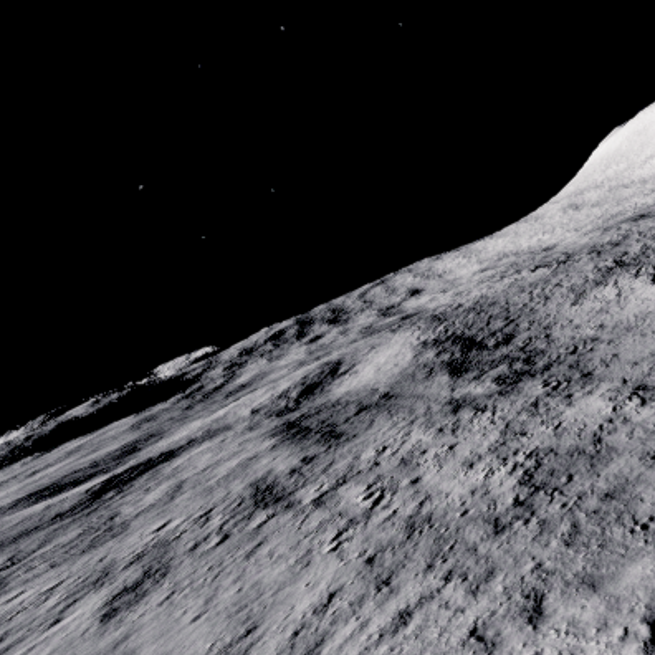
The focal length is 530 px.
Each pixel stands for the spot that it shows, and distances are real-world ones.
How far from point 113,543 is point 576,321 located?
3541 centimetres

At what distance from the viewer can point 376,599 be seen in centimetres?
1270

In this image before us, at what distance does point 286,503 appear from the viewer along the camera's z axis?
25.0 m

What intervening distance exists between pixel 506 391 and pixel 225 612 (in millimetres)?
18550

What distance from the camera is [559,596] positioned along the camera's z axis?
31.3 feet

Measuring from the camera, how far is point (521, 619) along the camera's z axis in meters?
9.35

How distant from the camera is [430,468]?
2131cm

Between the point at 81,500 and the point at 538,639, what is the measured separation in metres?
50.5

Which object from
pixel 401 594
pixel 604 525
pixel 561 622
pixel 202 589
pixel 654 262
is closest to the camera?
pixel 561 622

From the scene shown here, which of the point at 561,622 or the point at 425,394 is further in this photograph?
the point at 425,394

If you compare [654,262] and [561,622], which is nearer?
[561,622]

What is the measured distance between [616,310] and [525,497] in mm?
29870

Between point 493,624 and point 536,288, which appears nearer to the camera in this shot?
point 493,624

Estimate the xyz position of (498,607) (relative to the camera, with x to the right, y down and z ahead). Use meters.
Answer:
(3.09, 5.02, 10.01)

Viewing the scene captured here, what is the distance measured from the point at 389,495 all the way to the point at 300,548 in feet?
12.5

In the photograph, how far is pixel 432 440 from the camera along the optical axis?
991 inches

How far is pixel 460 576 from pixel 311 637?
11.6 ft

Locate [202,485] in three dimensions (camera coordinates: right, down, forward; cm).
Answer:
(-828, 1038, 3631)

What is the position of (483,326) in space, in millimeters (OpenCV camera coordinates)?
(15561, -187, 52717)

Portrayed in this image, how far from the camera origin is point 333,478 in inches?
1016

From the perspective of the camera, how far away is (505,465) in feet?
59.5

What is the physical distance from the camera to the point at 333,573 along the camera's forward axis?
15.4 metres

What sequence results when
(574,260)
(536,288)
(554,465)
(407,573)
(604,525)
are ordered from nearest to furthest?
(604,525) → (407,573) → (554,465) → (536,288) → (574,260)
